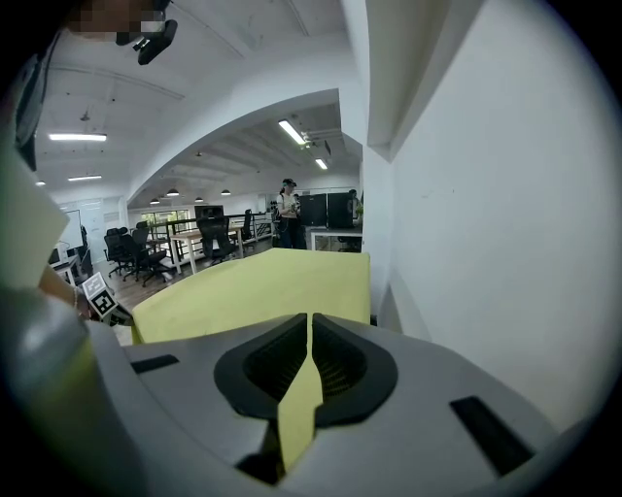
I want the one farther from the camera, the spot at pixel column 369, row 114 or the spot at pixel column 293, row 134. Answer in a sentence. Answer: Looking at the spot at pixel column 369, row 114 and the spot at pixel column 293, row 134, the one further back is the spot at pixel column 293, row 134.
Estimate the camera's range to the spot at pixel column 270, row 175. (in meters) Answer in a sentence. Answer: Seen from the camera, the spot at pixel column 270, row 175 lies at a depth of 5.67 metres.
camera to the spot at pixel column 397, row 281 distance pls
(in meters) Answer in a sentence. Answer: The range from the camera to the spot at pixel column 397, row 281 is 0.75 metres.
dist the spot at pixel column 283, row 139 to the spot at pixel column 270, row 175? (in meters) Answer in a sentence. Answer: The real-world distance between the spot at pixel column 283, row 139 and the spot at pixel column 270, row 175 is approximately 1.73 metres.
Give me the direct distance from the spot at pixel column 369, row 114 to the spot at pixel column 325, row 141. (in meters) Answer in a sentence. Answer: The real-world distance between the spot at pixel column 369, row 114 and the spot at pixel column 325, row 141 is approximately 3.75 metres.
The spot at pixel column 230, row 250 and the spot at pixel column 283, row 139: which of them is farther from the lens? Answer in a sentence. Answer: From the camera's viewpoint, the farther of the spot at pixel column 230, row 250 and the spot at pixel column 283, row 139 is the spot at pixel column 283, row 139.
I'd like the distance from the camera to the spot at pixel column 325, row 141. (in meters) Answer in a sentence. Answer: As far as I can tell, the spot at pixel column 325, row 141 is 3.62 metres from the camera.
